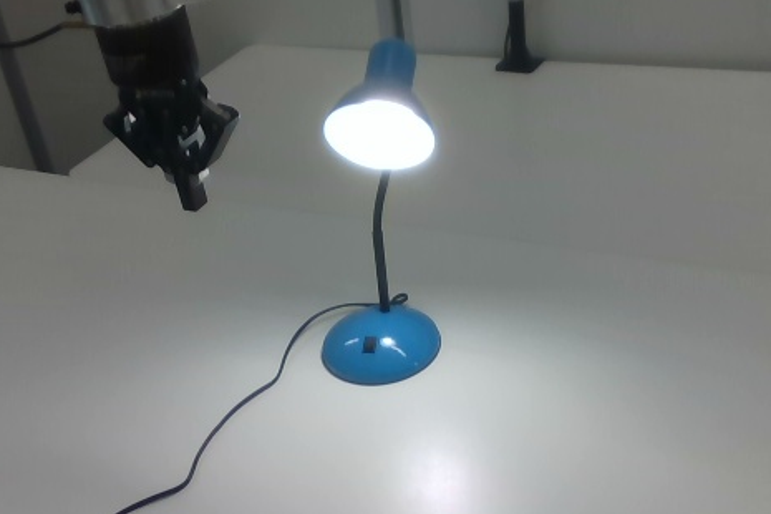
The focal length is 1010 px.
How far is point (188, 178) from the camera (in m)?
0.884
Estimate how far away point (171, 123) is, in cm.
84.2
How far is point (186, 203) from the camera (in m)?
0.897
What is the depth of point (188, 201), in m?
0.894
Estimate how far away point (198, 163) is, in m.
0.861
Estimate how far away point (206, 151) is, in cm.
85.1
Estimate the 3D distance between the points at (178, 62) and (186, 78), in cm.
1.6
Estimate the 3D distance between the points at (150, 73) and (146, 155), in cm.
9.7
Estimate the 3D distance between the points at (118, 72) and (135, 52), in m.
0.026
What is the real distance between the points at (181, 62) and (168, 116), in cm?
4.9
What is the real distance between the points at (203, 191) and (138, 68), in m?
0.133
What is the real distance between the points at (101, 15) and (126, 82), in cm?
5.7
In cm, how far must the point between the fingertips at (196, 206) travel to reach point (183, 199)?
1.7
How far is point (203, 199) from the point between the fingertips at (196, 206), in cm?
1.7
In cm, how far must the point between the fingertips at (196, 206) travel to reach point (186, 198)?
1.7
